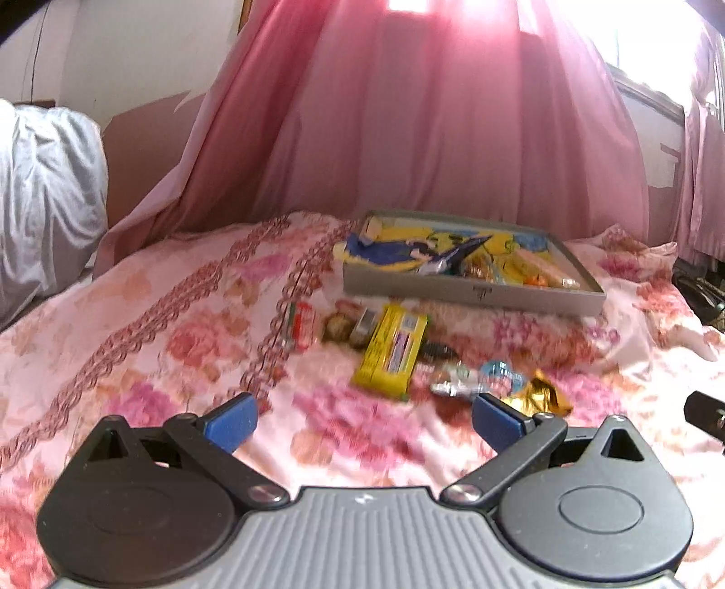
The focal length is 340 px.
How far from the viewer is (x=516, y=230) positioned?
1.931 ft

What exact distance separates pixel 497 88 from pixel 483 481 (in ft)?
2.55

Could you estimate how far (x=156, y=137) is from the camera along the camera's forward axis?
782mm

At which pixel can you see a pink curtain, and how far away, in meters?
(407, 136), 0.695 meters

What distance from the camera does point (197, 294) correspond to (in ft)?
1.42

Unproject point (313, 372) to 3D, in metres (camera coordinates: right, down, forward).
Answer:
(-0.052, 0.059, 0.335)

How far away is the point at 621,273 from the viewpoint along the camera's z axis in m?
0.51

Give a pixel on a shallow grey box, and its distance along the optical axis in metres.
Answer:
(471,297), 0.394 metres

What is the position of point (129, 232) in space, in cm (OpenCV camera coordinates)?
(-44.7, -15.7, 50.9)

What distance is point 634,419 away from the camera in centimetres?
27.6

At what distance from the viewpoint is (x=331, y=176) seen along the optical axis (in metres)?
0.71

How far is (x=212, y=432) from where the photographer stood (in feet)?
0.31

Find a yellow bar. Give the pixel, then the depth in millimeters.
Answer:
(391, 351), 344 millimeters

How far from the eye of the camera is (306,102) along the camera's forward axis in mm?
575

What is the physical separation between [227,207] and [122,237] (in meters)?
0.28

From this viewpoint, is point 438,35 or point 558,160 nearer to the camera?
point 438,35

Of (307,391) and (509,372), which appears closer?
(307,391)

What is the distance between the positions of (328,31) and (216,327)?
0.60m

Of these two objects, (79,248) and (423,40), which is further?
(423,40)

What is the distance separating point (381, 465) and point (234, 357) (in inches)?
7.64

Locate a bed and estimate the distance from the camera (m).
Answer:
(136, 317), 0.363 m
